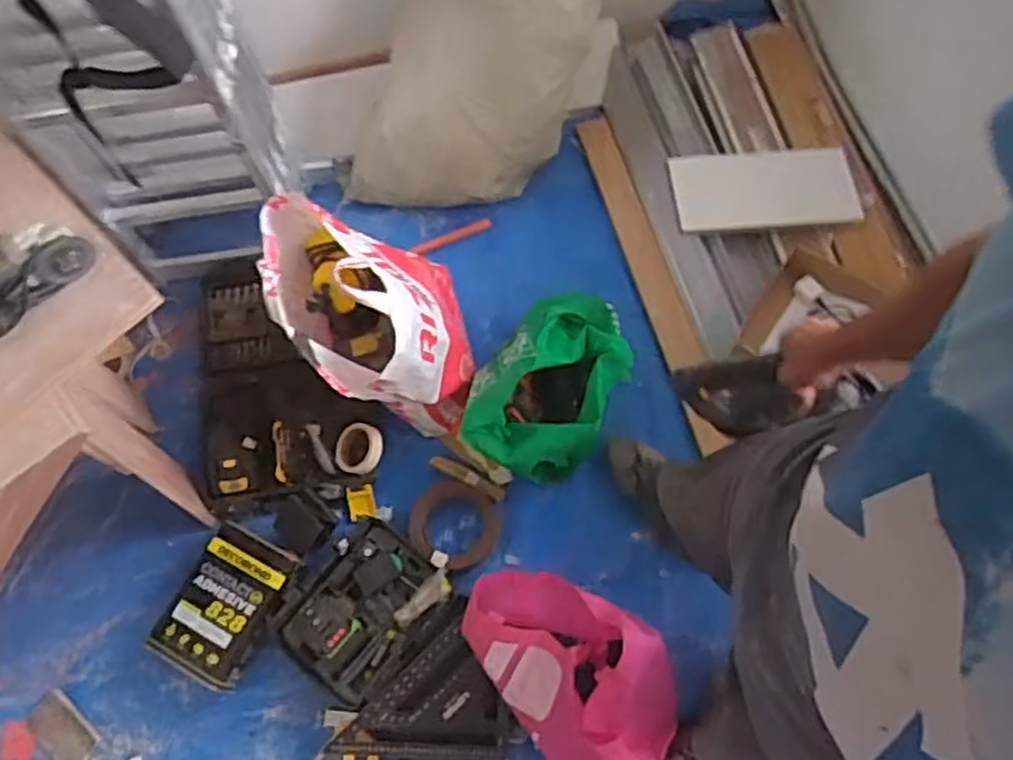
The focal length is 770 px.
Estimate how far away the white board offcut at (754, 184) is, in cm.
153.0
